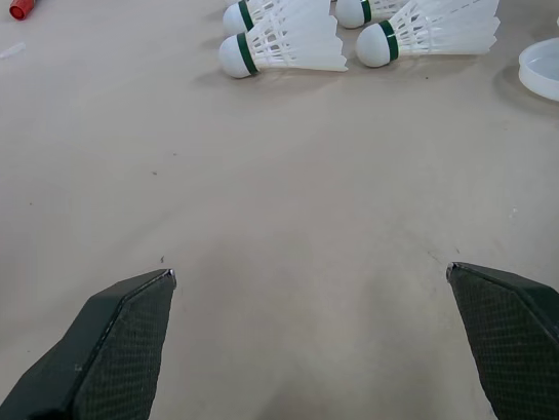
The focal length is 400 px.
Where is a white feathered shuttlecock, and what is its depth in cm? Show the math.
Location: (293, 36)
Edge pixels: (224, 42), (335, 34)
Span in pixels = √((335 − 224)² + (42 − 34)²) = 111 px
True span ≈ 7.0 cm
Distance from the camera = focal length × true span / span in pixels = 400 × 7.0 / 111 = 25.2 cm
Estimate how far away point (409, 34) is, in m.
0.241
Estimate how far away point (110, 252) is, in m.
0.166
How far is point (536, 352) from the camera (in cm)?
6.7
